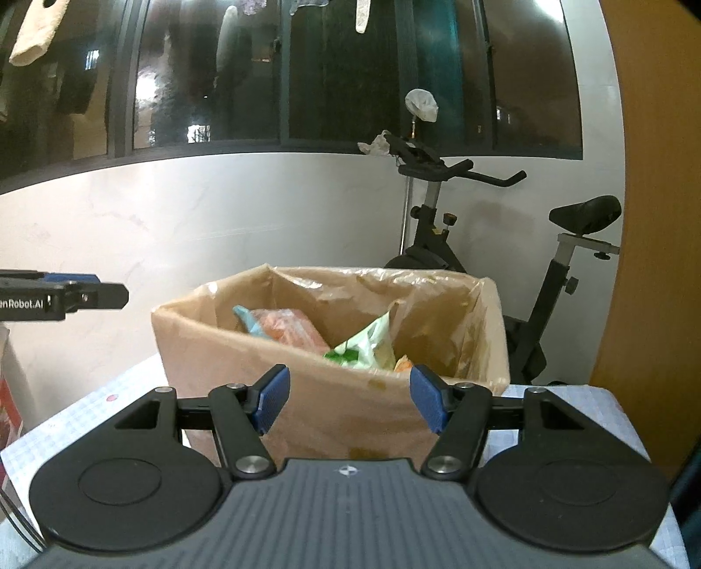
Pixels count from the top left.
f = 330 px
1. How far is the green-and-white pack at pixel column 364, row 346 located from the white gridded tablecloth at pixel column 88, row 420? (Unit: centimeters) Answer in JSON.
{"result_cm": 49.6}
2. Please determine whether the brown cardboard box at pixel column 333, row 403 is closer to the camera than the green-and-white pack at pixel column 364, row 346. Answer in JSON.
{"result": true}
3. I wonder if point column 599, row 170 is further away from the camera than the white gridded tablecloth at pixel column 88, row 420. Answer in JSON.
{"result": true}
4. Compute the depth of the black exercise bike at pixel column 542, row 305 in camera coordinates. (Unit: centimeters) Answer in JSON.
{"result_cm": 91.6}
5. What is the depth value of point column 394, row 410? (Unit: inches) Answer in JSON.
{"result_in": 7.1}
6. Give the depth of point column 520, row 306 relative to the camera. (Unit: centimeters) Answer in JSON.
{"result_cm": 124.2}
